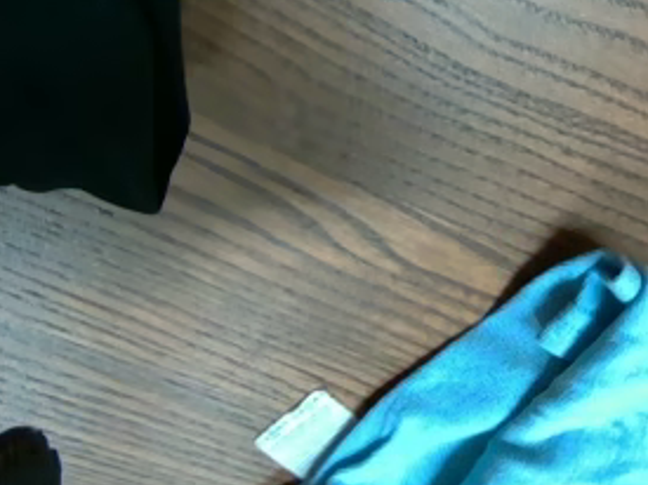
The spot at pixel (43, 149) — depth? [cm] The spot at pixel (43, 149) sits about 13 cm away.
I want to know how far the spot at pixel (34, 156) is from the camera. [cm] 13 cm from the camera.
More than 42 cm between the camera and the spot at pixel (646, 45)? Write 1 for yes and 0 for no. 0
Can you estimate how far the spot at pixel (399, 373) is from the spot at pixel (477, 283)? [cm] roughly 4 cm
